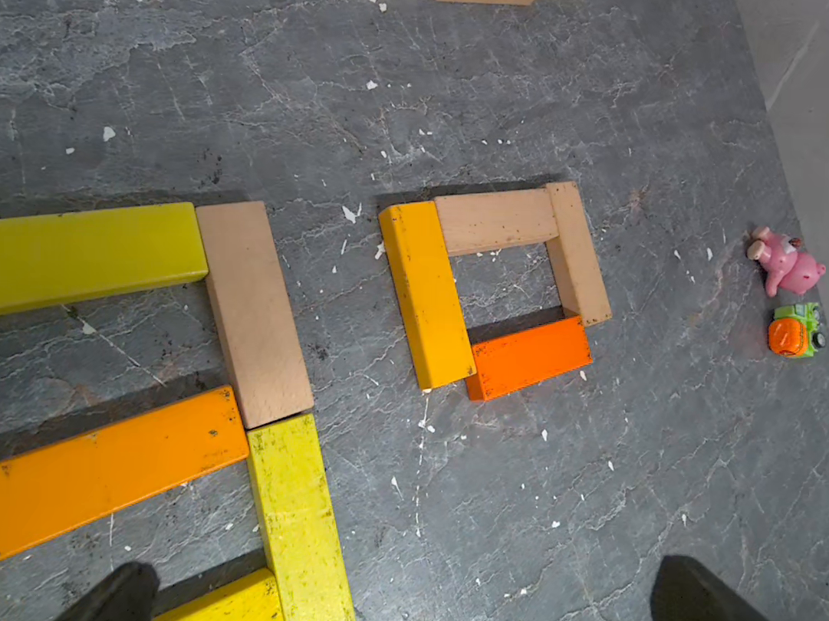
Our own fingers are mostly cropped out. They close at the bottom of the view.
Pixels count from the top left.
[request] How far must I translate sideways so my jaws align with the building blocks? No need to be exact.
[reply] 107mm left
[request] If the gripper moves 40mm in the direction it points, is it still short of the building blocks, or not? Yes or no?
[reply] Yes
